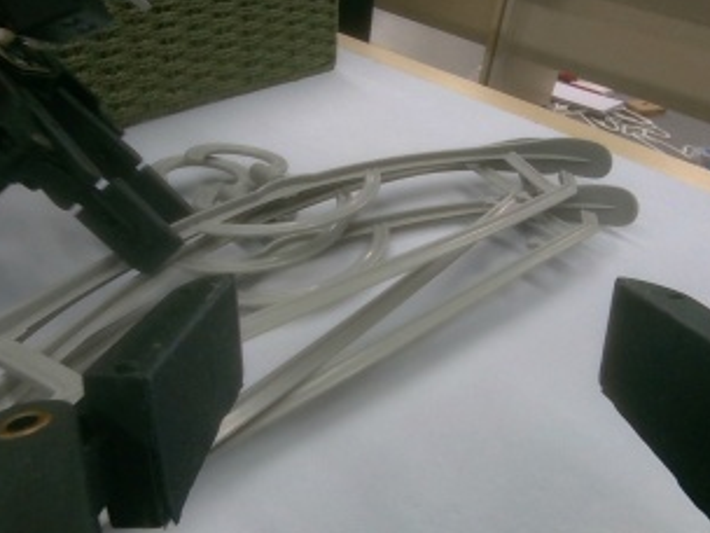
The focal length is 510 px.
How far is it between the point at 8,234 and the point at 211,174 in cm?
12.7

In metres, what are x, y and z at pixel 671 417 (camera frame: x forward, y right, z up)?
(0.082, 0.053, -0.025)

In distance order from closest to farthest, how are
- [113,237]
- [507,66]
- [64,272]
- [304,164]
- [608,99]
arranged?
[113,237], [64,272], [304,164], [507,66], [608,99]

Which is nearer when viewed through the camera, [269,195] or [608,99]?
[269,195]

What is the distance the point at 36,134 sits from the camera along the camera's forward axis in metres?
0.194

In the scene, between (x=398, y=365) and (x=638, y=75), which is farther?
(x=638, y=75)

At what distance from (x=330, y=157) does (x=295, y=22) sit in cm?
17.0

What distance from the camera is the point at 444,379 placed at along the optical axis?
0.238 m

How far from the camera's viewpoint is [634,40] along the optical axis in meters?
1.442

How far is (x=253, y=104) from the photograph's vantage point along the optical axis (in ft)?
1.508

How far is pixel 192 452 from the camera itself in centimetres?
8.1

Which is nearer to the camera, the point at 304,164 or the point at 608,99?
the point at 304,164

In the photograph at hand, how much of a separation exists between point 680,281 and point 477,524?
0.701 feet

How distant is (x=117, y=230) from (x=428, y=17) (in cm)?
196.5

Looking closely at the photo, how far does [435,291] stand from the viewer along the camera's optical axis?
0.936 feet

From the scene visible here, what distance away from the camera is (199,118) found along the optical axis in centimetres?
43.1

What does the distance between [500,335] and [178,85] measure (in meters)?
0.331

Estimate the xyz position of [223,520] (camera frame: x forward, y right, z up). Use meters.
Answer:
(0.185, -0.048, -0.092)

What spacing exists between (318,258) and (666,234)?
9.52 inches

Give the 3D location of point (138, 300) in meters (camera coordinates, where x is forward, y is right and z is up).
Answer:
(0.257, -0.107, -0.017)

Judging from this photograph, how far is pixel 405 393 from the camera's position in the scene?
0.231 m

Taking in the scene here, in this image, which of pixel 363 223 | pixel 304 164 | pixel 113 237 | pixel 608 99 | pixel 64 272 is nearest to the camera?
pixel 113 237

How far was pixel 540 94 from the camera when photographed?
207.0 centimetres
